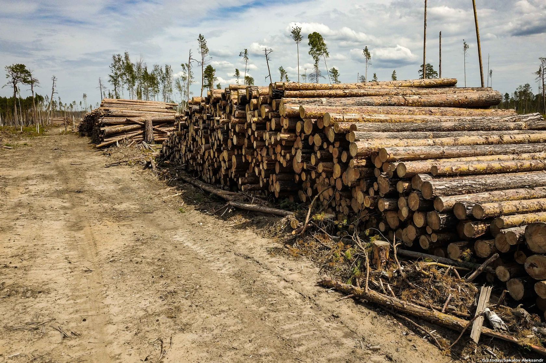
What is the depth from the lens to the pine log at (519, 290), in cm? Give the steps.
Opposite edges: (506, 282), (527, 282)
Physical size across the view ≈ 26.5 cm
Apparent size = 527 - 506 = 21 px
Focal length ≈ 350 px
Distance = focal length × physical size / apparent size = 350 × 26.5 / 21 = 441.7 cm
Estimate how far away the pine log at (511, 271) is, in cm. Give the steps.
Opposite edges: (496, 276), (523, 266)
Physical size across the view ≈ 37.4 cm
Apparent size = √((523 - 496)² + (276 - 266)²) = 29 px
Distance = focal length × physical size / apparent size = 350 × 37.4 / 29 = 451.4 cm
